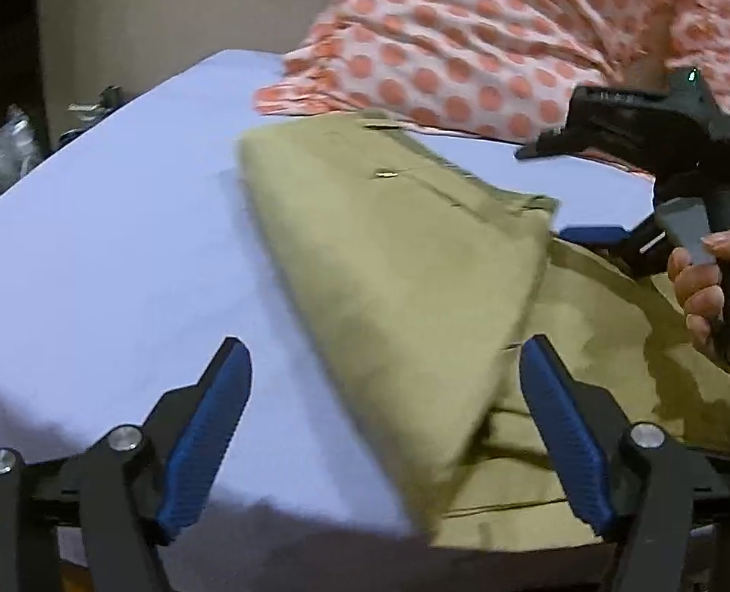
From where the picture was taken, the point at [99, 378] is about 20.0 cm away.
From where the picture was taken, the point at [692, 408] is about 22.7 cm away.
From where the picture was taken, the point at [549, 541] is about 16.9 cm away.
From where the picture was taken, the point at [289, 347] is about 23.5 cm away.
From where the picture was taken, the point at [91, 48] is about 65.4 cm away.
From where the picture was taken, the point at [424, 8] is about 44.3 cm away.
